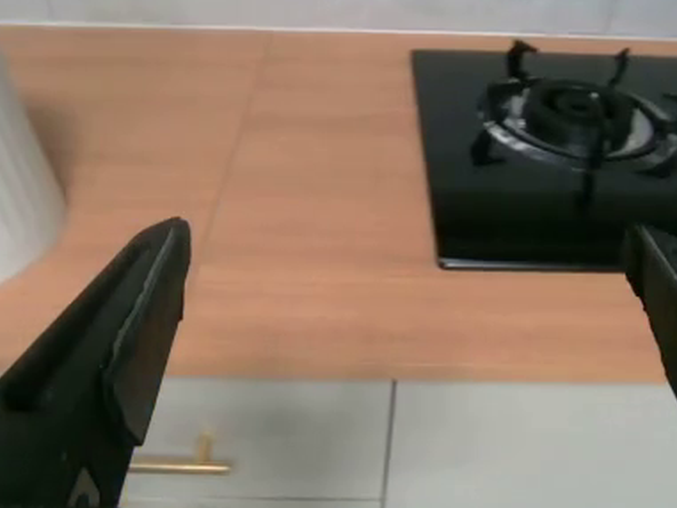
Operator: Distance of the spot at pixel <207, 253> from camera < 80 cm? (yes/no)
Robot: Yes.
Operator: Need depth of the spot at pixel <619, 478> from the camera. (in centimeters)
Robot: Roughly 55.6 cm.
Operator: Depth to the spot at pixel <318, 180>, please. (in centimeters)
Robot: Roughly 55.9 cm.
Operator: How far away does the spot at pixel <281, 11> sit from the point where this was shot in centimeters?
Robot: Roughly 83.6 cm.
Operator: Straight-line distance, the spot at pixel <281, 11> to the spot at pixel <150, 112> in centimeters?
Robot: Roughly 29.6 cm.
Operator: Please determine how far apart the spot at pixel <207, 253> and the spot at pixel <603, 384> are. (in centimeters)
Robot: Roughly 33.0 cm.
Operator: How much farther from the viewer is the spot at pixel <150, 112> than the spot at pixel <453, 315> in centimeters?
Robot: Roughly 21.5 cm.
